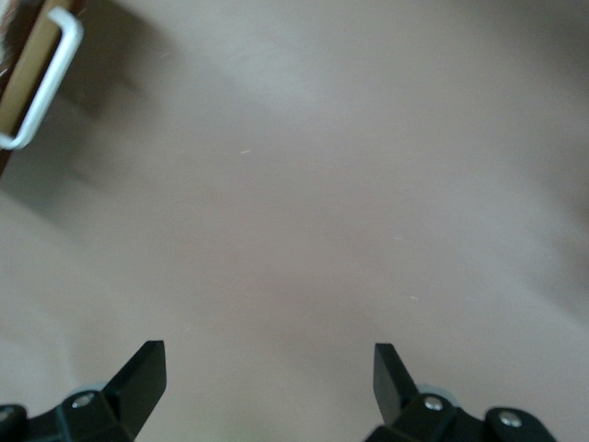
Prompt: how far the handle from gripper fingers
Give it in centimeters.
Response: 42.7 cm.

